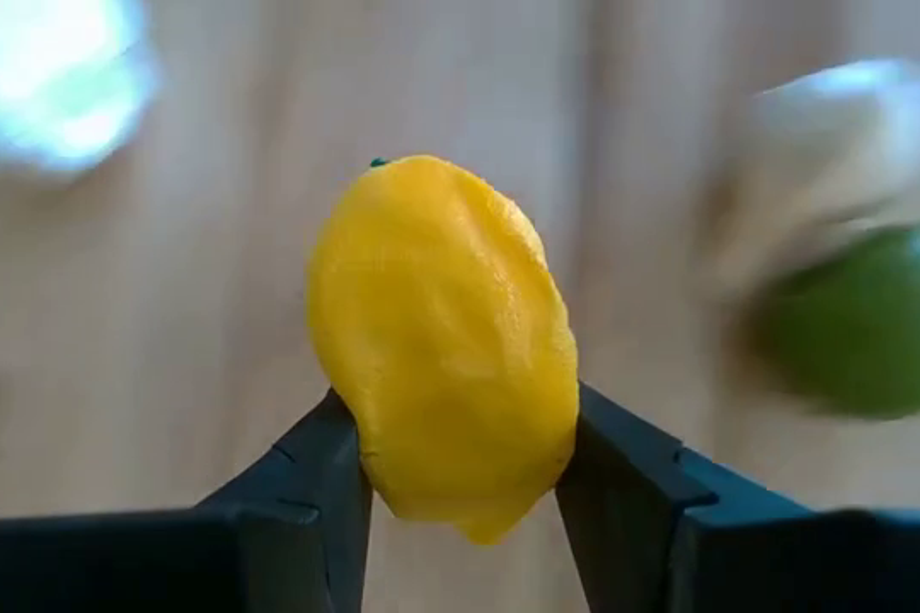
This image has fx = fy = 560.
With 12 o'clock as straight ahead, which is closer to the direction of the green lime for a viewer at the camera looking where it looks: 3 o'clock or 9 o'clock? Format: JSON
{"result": "3 o'clock"}
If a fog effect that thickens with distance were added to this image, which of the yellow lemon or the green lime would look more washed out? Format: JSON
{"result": "the green lime"}
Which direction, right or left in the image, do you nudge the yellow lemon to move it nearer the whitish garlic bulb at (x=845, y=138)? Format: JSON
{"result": "right"}
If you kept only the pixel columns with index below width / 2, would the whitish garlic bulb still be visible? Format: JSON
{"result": "no"}
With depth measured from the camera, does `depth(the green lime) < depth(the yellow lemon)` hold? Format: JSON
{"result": "no"}
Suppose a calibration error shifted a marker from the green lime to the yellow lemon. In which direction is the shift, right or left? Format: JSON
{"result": "left"}
